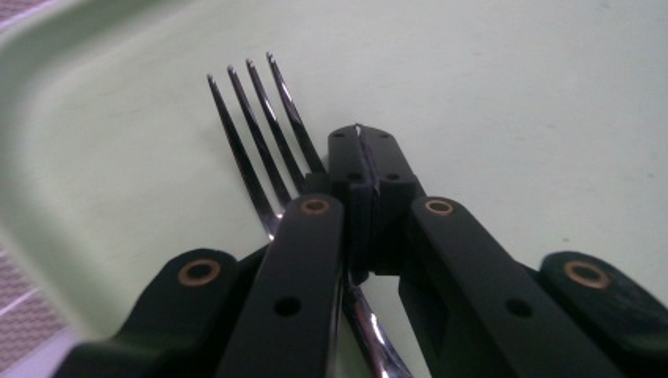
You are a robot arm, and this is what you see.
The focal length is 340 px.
Does the tray seen at (x=512, y=95) sit beyond the 6 cm mark from the camera? Yes
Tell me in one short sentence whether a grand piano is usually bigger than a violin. Yes, a grand piano is much bigger than a violin.
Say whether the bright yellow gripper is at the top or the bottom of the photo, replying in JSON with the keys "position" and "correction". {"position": "bottom", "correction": "The gripper is black, not bright yellow."}
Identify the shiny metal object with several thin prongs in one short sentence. It is a fork.
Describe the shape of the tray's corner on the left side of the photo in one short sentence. The tray's corner is rounded.
What's the distance to the point at (x=629, y=177) from the camera position? Reply in plain English. 13.7 cm, roughly.
distance from camera to the tines seen at (x=260, y=134)? Reply in plain English. 10.3 cm.
